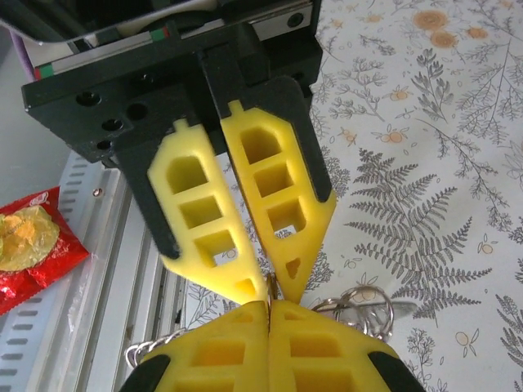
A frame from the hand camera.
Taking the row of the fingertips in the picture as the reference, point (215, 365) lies below it.
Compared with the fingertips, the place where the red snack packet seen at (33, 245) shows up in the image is higher.
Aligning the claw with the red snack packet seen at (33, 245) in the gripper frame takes 195mm to the left and 79mm down.
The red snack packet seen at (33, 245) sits 262mm from the gripper's fingertips.
